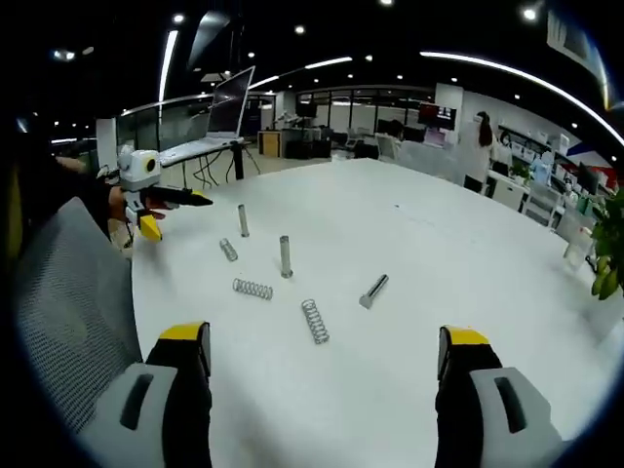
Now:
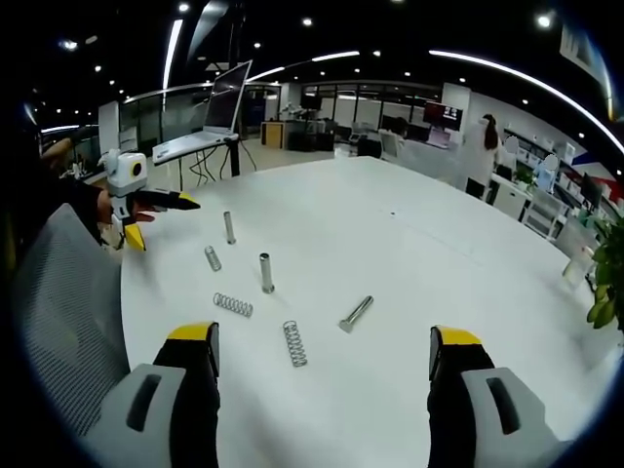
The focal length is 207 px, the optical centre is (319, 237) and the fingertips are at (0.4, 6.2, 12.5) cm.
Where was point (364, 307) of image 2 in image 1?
[381, 283]
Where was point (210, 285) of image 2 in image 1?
[227, 273]
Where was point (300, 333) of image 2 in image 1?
[319, 311]
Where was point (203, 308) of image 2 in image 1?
[221, 295]
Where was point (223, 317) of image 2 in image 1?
[243, 301]
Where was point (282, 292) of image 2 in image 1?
[300, 277]
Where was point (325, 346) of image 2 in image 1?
[344, 322]
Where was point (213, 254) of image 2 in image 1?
[228, 246]
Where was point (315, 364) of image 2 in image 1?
[335, 340]
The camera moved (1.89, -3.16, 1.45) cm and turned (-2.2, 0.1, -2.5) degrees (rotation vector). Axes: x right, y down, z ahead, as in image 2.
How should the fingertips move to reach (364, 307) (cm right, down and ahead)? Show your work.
Match in image 1: (381, 283)
Lens distortion: small
With the camera's turn undone = (381, 283) rotated by (2.2, -0.1, 2.5) degrees = (378, 277)
Parallax in y = 277 - 307 = -30 px
Pixels from centre = 277 - 237 = 40 px
Depth = (focal length * move down - pixels from centre * move ahead) / parallax = (207 * (-3.16) - 40 * 1.45) / (-30) = (-654.12 - 58) / (-30) = -712.12 / (-30) = 23.7 cm
Right of the camera ~ 5.4 cm
Down from the camera ~ 8.4 cm
Offset = (right, down, depth) - fingertips = (5.4, 8.4, 23.7) - (0.4, 6.2, 12.5) = (5.0, 2.2, 11.2) cm
Is that point where the fingertips would close? no
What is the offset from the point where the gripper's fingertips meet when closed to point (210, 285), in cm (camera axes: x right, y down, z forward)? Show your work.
Match in image 1: (227, 273)
Lens distortion: too large to triangulate
Depth ~ 25.6 cm
Right of the camera ~ -15.4 cm
Down from the camera ~ 6.7 cm
Offset = (right, down, depth) - fingertips = (-15.4, 6.7, 25.6) - (0.4, 6.2, 12.5) = (-15.8, 0.5, 13.1) cm
Is that point where the fingertips would close? no
